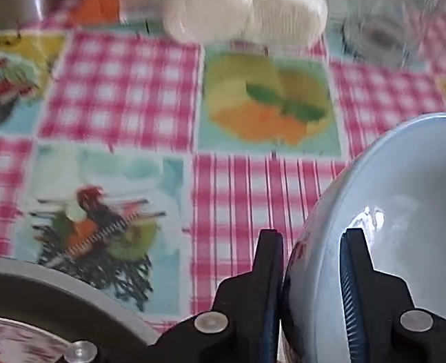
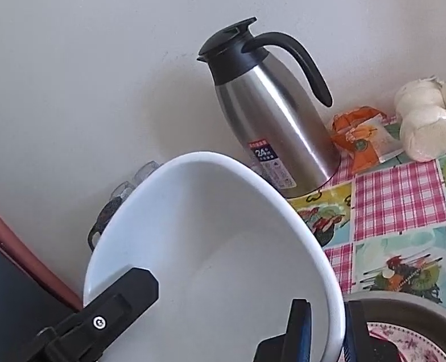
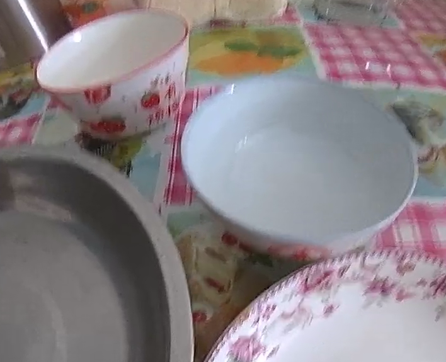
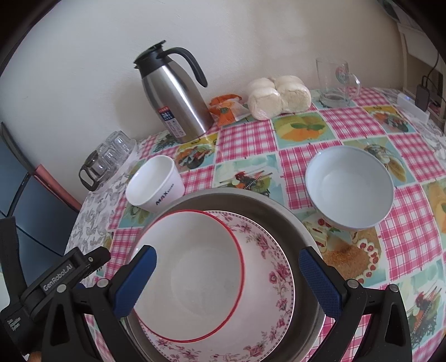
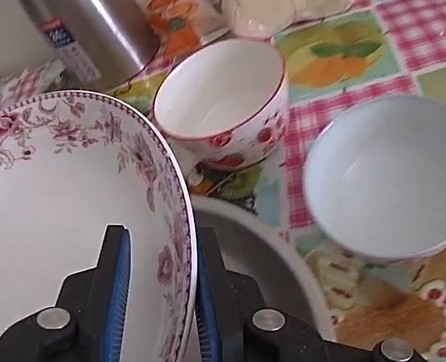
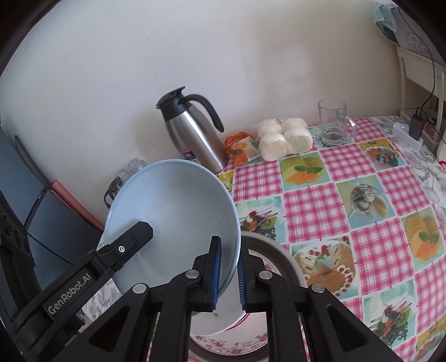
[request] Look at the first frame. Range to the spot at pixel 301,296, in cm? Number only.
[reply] 9.2
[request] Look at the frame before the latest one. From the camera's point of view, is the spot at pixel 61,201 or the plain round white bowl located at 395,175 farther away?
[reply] plain round white bowl located at 395,175
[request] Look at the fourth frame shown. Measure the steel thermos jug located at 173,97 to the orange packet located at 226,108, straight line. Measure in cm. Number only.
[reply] 13.1
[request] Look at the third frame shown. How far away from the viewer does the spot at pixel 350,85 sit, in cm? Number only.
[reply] 30.1
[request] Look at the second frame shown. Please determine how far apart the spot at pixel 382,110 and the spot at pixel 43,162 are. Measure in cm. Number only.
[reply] 96.2
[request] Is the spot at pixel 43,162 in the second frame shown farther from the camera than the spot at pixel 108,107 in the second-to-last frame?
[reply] Yep
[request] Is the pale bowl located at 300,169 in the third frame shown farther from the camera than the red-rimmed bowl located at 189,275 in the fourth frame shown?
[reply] Yep
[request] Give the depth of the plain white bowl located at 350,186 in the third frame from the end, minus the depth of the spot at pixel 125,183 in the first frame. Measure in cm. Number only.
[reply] -11.9
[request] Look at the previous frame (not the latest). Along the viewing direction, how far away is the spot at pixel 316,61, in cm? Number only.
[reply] 38.9
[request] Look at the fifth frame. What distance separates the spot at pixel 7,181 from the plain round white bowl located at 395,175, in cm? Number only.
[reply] 22.7
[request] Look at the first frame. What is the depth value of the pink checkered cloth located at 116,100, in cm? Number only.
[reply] 32.8
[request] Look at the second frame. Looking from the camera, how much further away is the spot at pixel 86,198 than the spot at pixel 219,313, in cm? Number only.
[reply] 88.5
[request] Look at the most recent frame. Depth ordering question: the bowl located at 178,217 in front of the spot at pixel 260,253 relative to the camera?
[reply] Yep
